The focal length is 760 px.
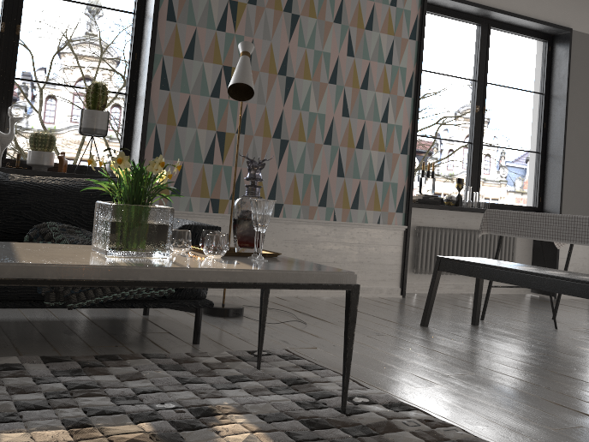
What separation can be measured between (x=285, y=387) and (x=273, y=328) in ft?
4.64

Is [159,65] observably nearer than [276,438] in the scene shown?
No

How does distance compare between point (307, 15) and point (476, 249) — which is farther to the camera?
point (476, 249)

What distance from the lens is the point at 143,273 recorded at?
2.32 meters

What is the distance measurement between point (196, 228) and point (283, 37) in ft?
8.08

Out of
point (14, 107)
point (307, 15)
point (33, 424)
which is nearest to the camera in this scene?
point (33, 424)

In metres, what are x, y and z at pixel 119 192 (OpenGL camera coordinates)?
(-0.60, 0.10, -2.66)

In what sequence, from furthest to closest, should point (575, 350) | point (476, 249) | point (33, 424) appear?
1. point (476, 249)
2. point (575, 350)
3. point (33, 424)

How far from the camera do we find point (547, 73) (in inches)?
288

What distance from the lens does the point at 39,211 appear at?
3.89 metres

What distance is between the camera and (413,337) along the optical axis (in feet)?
14.6

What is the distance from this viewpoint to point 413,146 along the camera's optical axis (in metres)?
6.34

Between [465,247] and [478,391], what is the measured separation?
3824 millimetres

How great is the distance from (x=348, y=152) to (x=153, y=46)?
1.77 m

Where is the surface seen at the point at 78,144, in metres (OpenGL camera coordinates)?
(-9.97, 3.57, -35.39)

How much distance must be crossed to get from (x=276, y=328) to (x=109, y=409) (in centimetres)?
195

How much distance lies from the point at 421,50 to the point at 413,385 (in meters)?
3.75

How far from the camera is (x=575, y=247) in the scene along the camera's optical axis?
24.1 ft

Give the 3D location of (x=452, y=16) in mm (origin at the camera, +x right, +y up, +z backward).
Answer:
(1442, 1861, -6721)

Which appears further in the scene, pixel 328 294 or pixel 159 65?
pixel 328 294

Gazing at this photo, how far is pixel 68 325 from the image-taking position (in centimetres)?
405

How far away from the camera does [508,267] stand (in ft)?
14.1

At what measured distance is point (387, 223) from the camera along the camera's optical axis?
20.6 ft
